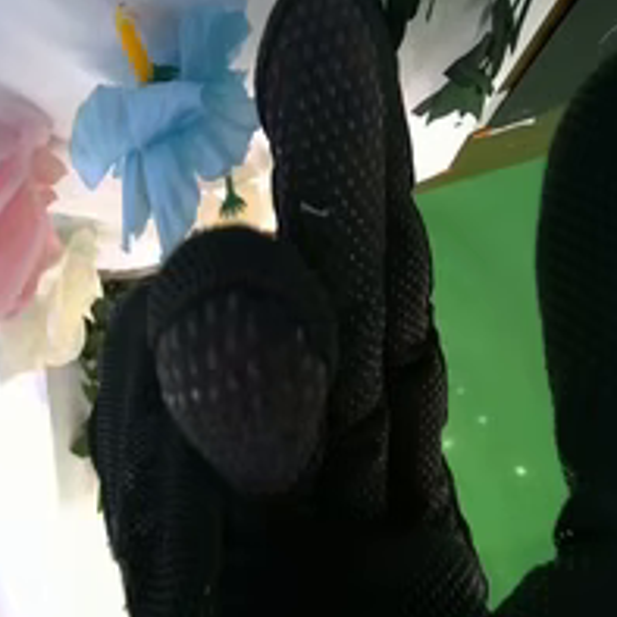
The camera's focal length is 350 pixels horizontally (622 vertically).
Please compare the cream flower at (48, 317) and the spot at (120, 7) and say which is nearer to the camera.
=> the spot at (120, 7)
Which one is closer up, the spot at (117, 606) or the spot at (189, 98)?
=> the spot at (189, 98)
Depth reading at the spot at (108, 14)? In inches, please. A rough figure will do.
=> 3 in
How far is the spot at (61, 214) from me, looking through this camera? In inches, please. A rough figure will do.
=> 7 in
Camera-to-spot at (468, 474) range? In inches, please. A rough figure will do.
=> 45 in
